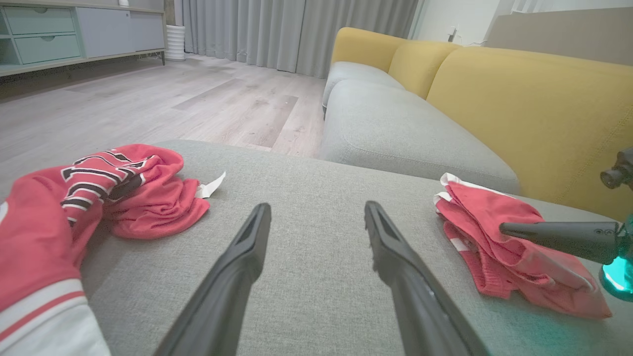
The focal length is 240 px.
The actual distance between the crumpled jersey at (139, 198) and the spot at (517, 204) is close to 0.426 metres.
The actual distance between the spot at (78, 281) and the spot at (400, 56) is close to 2.681 metres.
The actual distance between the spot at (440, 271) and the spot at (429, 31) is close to 3.054 metres.
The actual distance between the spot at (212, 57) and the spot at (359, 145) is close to 3.756 metres.
